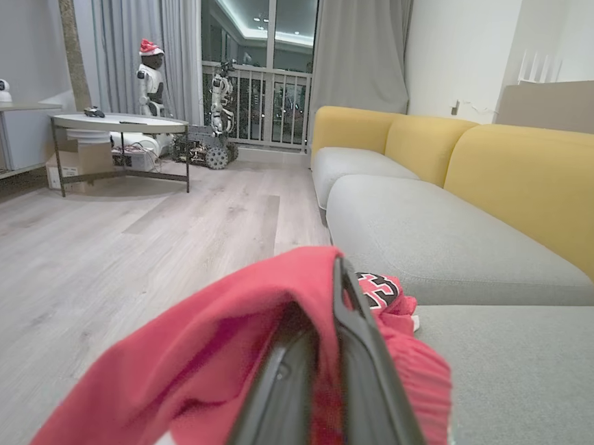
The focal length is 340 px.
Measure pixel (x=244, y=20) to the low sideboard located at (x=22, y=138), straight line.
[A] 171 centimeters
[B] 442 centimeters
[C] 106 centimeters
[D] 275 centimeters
D

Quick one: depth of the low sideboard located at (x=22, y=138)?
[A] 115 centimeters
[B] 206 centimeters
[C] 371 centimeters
B

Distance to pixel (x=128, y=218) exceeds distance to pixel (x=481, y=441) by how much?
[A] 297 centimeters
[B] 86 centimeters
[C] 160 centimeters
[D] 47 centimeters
C

